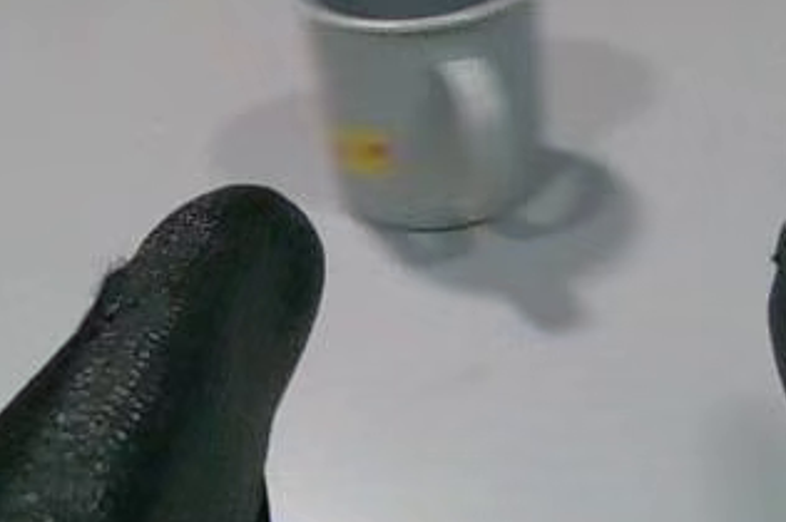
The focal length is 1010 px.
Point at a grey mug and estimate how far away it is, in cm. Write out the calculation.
Location: (411, 75)
Opposite edges: (319, 89), (540, 76)
Size in the image = √((540 - 319)² + (89 - 76)²) = 221 px
Physical size ≈ 7.2 cm
Depth = focal length × physical size / size in the image = 1010 × 7.2 / 221 = 32.9 cm
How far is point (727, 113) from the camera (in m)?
0.394
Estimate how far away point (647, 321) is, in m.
0.297
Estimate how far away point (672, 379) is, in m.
0.276
